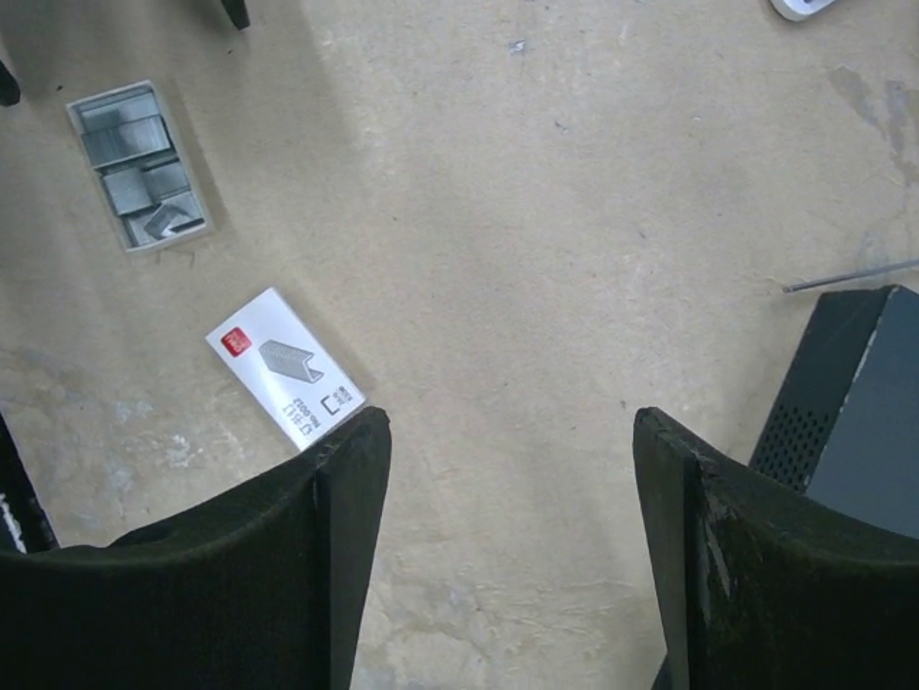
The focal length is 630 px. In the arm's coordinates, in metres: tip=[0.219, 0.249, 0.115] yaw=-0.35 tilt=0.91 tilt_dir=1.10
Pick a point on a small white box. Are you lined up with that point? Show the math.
Small white box: pixel (263, 344)
Where the gripper would land if lowered straight down: (476, 392)
Error right in the picture ≈ -0.078 m
Error up in the picture ≈ 0.019 m
Picture right, in the arm's axes = (cos(yaw), sin(yaw)) = (cos(-0.35), sin(-0.35)) = (0.939, -0.343)
Picture up, in the arm's axes = (-sin(yaw), cos(yaw)) = (0.343, 0.939)
Move = error right * picture right + error up * picture up = -0.078 * (0.939, -0.343) + 0.019 * (0.343, 0.939) = (-0.067, 0.045) m
Target = tip + move = (0.219, 0.249) + (-0.067, 0.045) = (0.152, 0.294) m
Length of the move = sqrt((-0.067)^2 + 0.045^2) = 0.081 m
Lined up (within 0.02 m)? 0.081 >= 0.02, so no
